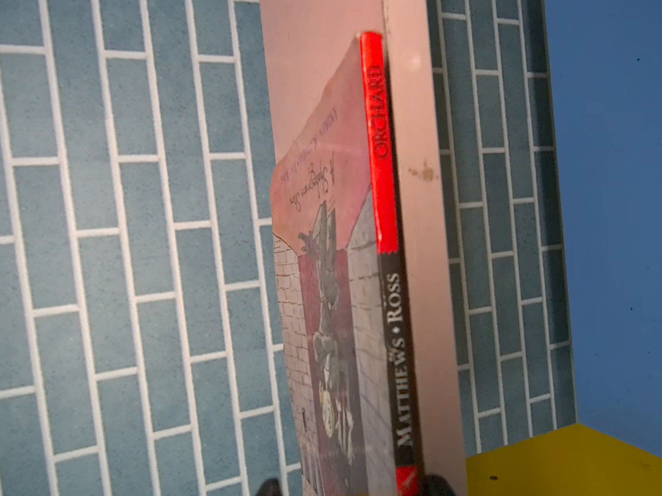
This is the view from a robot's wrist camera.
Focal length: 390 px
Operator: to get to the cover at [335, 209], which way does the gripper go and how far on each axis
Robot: Left by 0.5 cm, up by 4.9 cm and forward by 4.6 cm.
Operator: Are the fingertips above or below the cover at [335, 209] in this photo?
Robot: Below.
